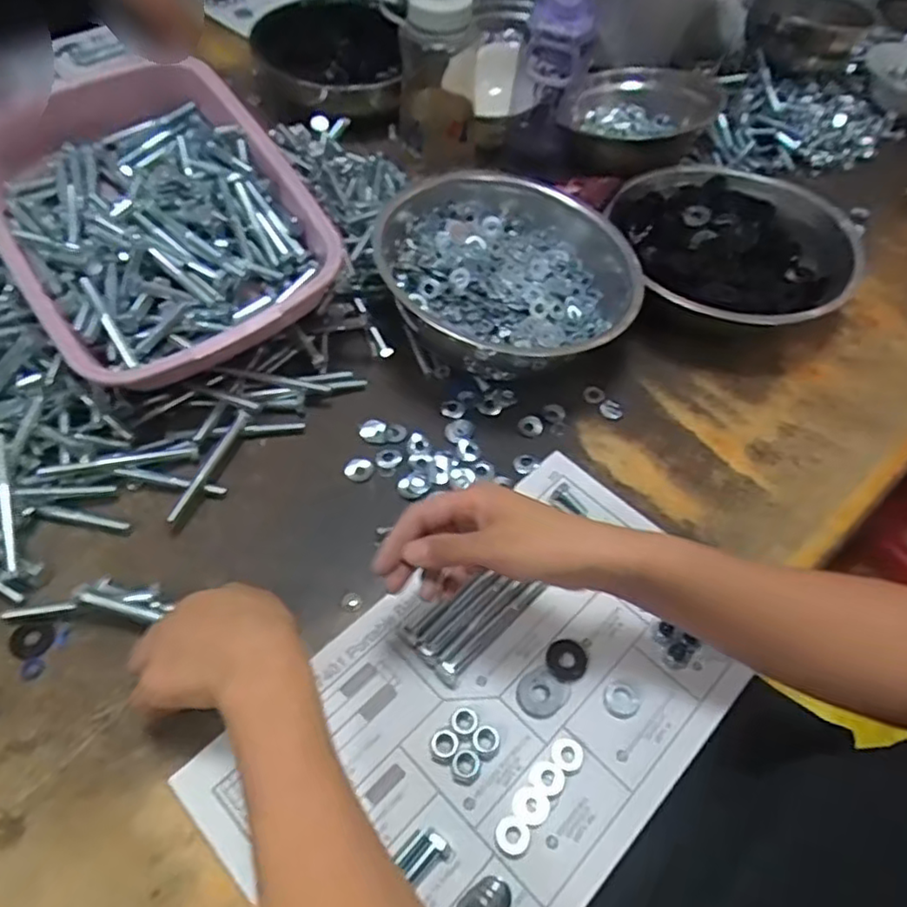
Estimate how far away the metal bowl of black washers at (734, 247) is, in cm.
70.2
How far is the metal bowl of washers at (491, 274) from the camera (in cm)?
64.4
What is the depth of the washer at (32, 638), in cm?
46.6
